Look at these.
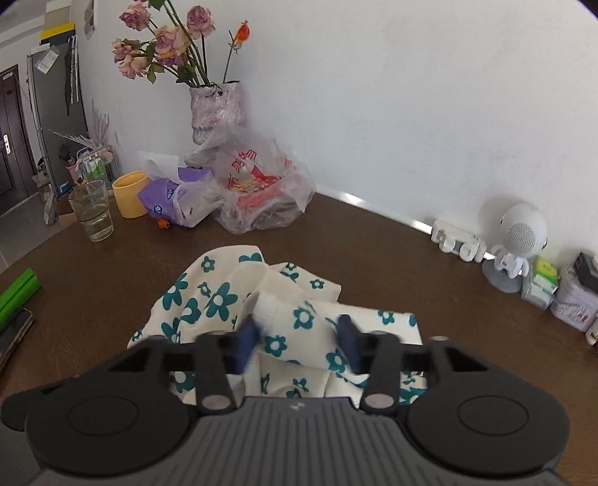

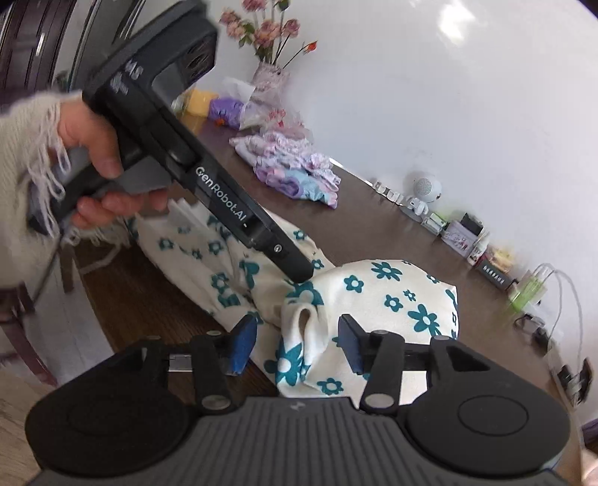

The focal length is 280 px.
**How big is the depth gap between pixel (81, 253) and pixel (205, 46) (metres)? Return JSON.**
{"answer_m": 0.054}

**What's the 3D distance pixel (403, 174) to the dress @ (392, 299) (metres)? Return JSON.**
{"answer_m": 0.673}

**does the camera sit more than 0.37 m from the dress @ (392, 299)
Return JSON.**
{"answer": false}

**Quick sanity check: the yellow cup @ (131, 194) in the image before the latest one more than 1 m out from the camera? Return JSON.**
{"answer": false}

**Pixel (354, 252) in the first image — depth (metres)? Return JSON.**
{"answer_m": 0.436}

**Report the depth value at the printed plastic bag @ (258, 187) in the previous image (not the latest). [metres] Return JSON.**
{"answer_m": 0.515}

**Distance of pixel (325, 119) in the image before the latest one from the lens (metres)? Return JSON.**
{"answer_m": 0.504}

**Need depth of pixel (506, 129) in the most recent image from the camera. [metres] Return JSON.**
{"answer_m": 0.546}

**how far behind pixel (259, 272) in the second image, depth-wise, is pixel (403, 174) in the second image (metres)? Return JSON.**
{"answer_m": 0.565}

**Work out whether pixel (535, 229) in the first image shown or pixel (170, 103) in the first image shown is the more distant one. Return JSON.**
{"answer": "pixel (170, 103) in the first image shown"}

